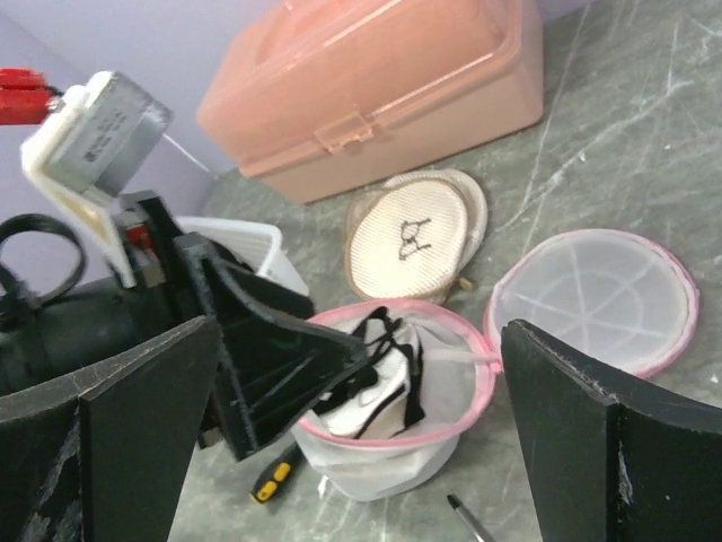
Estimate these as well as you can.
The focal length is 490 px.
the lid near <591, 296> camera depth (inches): 16
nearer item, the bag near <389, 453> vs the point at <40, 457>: point at <40, 457>
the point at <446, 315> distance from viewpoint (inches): 17
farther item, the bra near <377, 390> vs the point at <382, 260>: point at <382, 260>
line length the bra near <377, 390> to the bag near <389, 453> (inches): 2
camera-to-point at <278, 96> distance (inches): 23
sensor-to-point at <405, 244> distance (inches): 21
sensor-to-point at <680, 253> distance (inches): 15
